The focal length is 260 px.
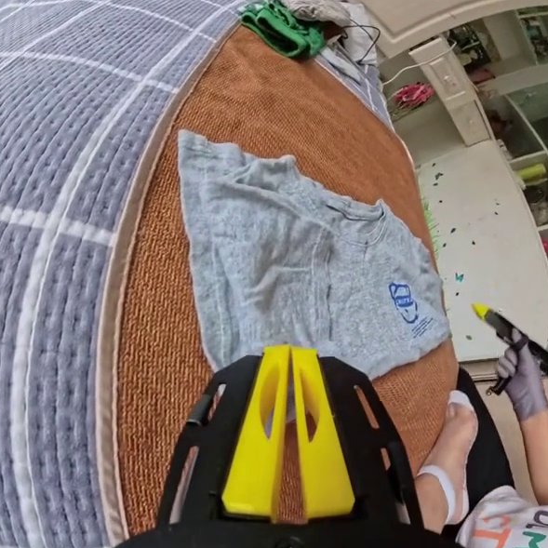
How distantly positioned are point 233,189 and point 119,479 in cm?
41.5

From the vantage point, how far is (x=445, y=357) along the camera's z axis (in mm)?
822

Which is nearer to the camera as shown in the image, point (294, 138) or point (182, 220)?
point (182, 220)

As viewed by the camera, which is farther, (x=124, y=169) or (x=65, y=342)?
(x=124, y=169)

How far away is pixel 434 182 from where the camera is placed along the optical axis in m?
2.973

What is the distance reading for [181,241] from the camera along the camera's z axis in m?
0.351

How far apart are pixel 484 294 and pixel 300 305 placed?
2852mm

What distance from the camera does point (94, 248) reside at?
27.4 cm

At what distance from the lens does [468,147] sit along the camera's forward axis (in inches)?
104.77

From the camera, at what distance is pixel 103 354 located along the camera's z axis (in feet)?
0.769

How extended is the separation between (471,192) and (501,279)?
1.107 meters

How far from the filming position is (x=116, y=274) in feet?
0.908

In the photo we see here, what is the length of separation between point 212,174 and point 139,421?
0.371 metres

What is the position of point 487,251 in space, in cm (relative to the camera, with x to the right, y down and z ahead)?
(228.2, -40.6, 230.7)

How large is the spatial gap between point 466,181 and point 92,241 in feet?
11.879

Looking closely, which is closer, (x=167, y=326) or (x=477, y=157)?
(x=167, y=326)

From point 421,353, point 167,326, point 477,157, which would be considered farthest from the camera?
point 477,157

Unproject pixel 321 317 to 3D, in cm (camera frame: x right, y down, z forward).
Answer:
(8.5, 7.6, 45.7)

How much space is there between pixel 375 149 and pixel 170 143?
3.121 feet

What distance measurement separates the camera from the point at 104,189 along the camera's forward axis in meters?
0.308

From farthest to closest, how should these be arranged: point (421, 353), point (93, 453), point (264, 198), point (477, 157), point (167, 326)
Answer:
1. point (477, 157)
2. point (421, 353)
3. point (264, 198)
4. point (167, 326)
5. point (93, 453)

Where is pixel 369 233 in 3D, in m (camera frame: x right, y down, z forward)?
(0.254, -0.117, 0.690)

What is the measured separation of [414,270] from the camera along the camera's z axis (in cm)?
81.6
